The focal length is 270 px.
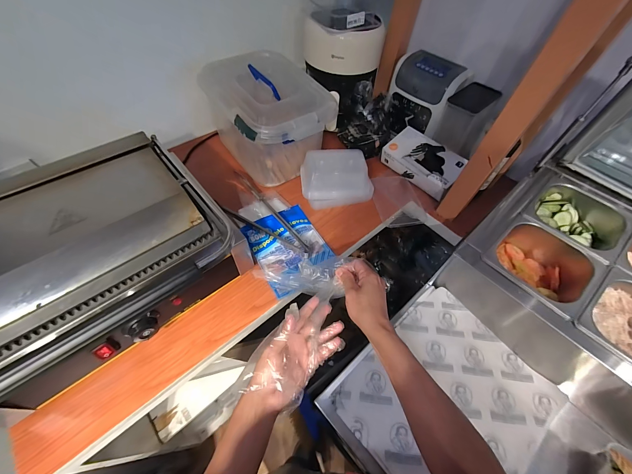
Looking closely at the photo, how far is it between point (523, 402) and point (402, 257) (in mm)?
583

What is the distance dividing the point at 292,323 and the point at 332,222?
33.5 cm

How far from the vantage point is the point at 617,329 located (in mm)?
480

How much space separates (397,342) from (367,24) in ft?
2.47

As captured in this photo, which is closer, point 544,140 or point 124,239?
point 124,239

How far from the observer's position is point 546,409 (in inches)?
20.15

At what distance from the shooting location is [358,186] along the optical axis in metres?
0.68

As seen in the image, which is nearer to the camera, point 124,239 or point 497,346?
point 124,239

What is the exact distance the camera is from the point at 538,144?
698 mm

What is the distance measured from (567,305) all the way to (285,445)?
1173 millimetres

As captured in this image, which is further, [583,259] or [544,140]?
[544,140]

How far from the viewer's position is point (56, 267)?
0.37m

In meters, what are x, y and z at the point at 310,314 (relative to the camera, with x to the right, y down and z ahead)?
(-0.009, 0.127, 0.435)

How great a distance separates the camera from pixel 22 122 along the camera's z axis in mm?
577

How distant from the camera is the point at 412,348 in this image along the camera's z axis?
1.852 ft

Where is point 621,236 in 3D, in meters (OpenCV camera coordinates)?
(0.619, 0.000, 0.538)

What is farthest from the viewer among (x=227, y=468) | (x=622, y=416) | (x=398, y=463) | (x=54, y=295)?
(x=622, y=416)

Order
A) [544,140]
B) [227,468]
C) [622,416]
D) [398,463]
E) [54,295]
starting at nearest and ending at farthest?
[227,468], [54,295], [398,463], [622,416], [544,140]

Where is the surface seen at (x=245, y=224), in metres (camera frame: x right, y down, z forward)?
(-0.172, -0.031, 0.652)

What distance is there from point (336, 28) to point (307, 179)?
14.63 inches

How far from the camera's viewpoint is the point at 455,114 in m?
0.68

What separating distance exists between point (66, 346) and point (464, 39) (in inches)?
39.49

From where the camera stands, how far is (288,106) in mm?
610
